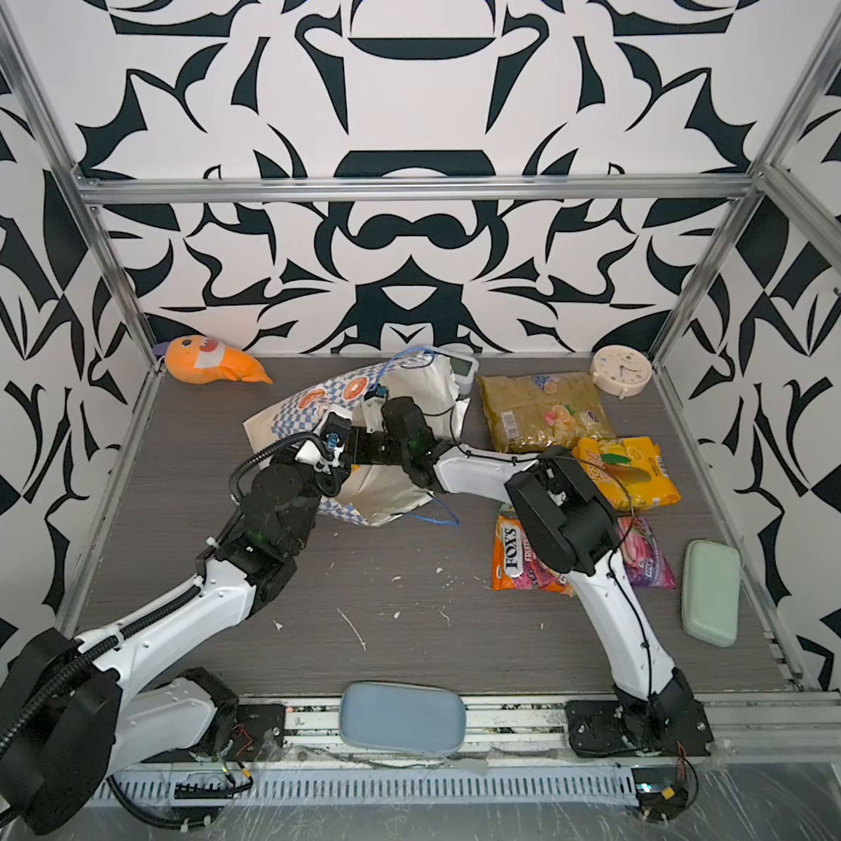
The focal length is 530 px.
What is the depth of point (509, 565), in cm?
89.1
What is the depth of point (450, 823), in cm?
69.3
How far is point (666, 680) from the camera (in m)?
0.659
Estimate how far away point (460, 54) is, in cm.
81.0
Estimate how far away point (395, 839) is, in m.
0.677
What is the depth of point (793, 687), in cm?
81.5
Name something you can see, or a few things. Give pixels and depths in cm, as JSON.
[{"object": "gold snack bag", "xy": [521, 411], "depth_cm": 107.4}, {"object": "beige alarm clock", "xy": [619, 371], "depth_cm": 117.2}, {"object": "white cable duct", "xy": [186, 790], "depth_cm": 73.5}, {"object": "orange plush toy", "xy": [188, 359], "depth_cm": 112.4}, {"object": "small circuit board", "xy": [661, 791], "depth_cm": 71.6}]
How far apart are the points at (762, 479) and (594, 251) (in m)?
0.524
